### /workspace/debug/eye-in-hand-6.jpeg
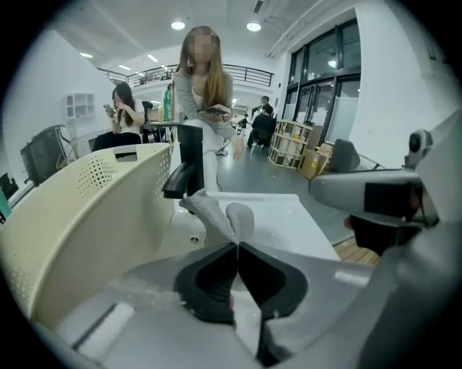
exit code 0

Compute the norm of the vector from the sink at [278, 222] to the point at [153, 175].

10.2 inches

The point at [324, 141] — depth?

85.0 inches

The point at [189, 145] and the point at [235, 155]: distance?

17.8 inches

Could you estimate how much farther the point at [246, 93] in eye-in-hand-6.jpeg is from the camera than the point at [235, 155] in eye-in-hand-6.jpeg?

133.7 inches

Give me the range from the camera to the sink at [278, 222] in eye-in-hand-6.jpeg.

9.4 inches

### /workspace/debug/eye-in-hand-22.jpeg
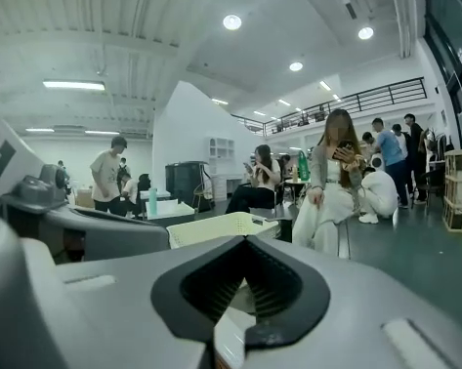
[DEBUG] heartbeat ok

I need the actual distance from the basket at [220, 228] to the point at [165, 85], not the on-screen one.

104.3 inches

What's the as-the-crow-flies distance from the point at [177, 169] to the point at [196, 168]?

17.2 inches

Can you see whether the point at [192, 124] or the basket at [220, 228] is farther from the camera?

the point at [192, 124]

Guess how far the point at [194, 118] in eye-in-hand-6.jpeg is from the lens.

20.2 inches

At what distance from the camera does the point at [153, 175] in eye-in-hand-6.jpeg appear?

5.0 inches

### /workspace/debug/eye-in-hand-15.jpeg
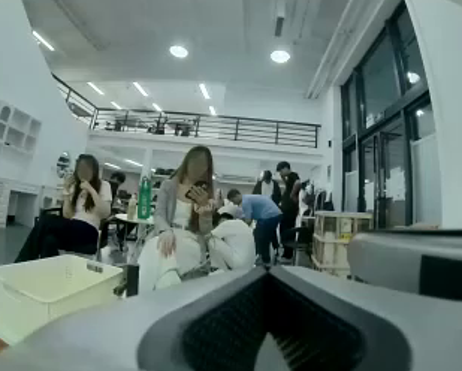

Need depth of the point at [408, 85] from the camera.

102.8 inches

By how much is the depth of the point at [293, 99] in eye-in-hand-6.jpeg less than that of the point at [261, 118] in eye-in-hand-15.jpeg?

127.4 inches

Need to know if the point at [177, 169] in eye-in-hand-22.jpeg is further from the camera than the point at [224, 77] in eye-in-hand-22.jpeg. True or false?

false

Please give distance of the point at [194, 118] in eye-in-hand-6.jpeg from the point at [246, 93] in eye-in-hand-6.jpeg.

207.9 inches

